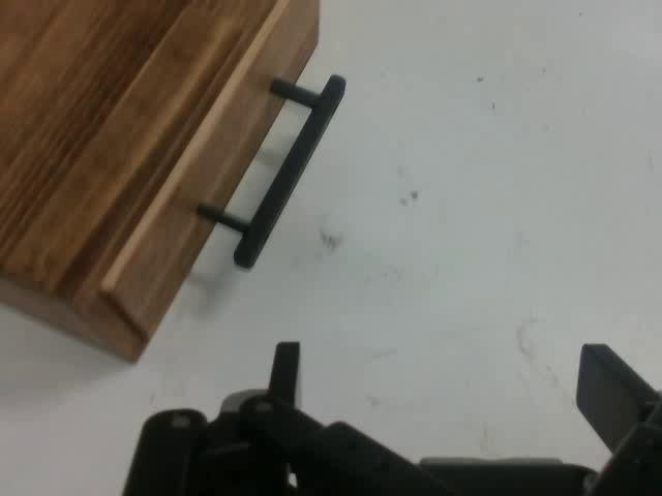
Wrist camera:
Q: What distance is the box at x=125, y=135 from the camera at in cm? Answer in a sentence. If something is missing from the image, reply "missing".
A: I'd say 40.1 centimeters.
